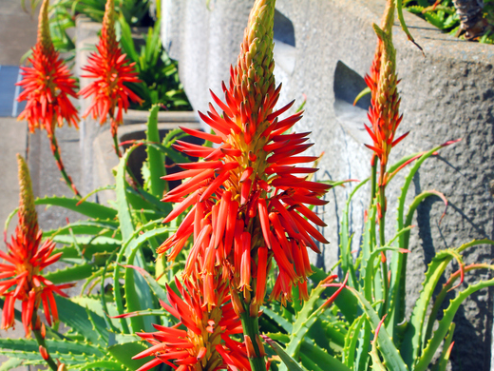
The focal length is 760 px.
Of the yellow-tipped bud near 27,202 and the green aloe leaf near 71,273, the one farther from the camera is the green aloe leaf.
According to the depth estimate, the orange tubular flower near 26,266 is 38 inches from the camera.
